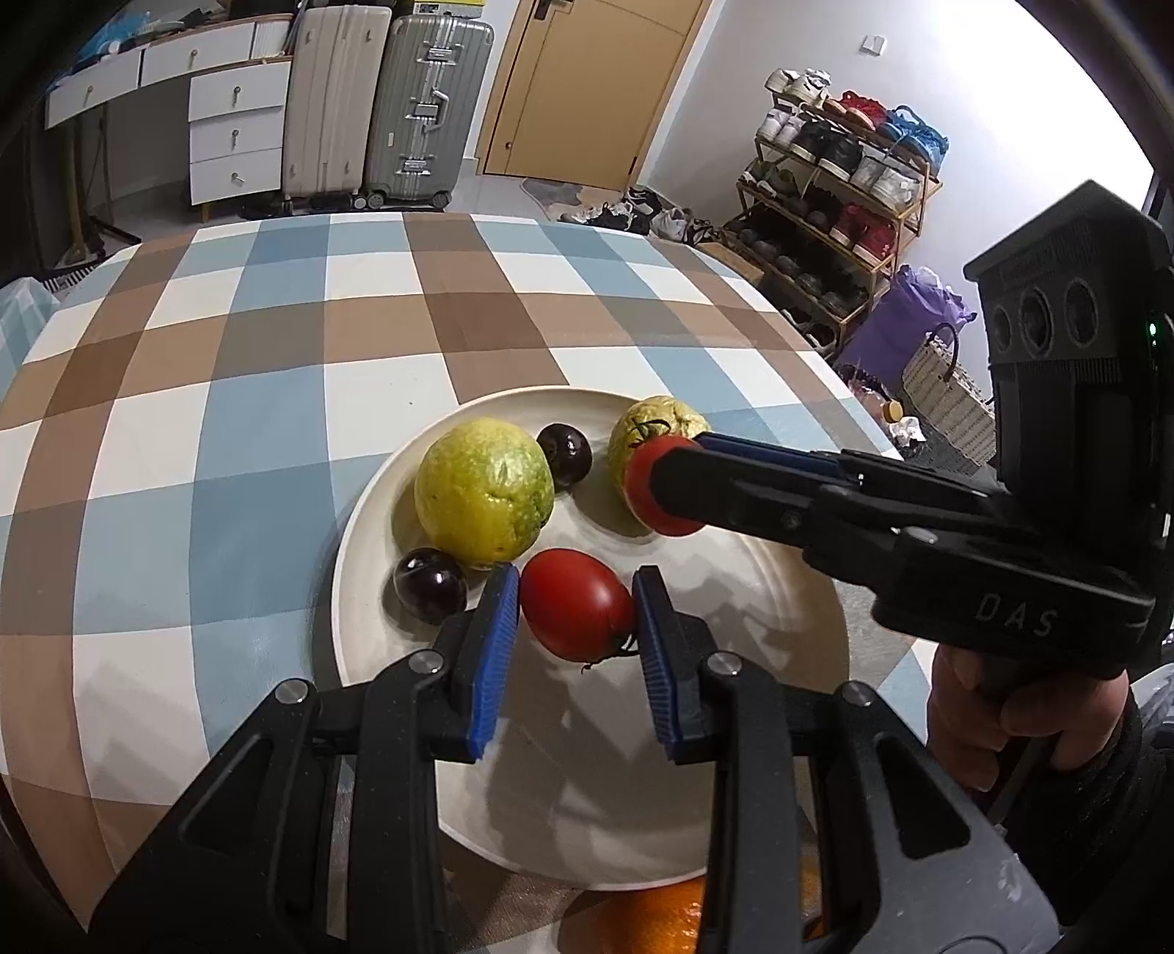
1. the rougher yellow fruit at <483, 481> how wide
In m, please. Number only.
0.051
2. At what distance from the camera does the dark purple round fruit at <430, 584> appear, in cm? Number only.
14.8
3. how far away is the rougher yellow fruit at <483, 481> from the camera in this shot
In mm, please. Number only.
154
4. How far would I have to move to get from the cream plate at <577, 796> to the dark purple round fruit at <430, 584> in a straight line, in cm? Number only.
9.8
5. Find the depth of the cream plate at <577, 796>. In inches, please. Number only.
5.3
